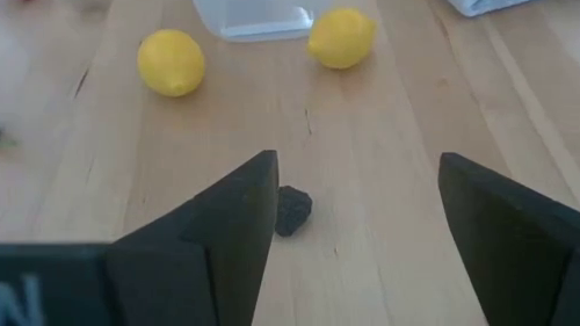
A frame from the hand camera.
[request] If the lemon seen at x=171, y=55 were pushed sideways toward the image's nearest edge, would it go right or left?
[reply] left
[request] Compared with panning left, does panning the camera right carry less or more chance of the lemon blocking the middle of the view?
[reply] less
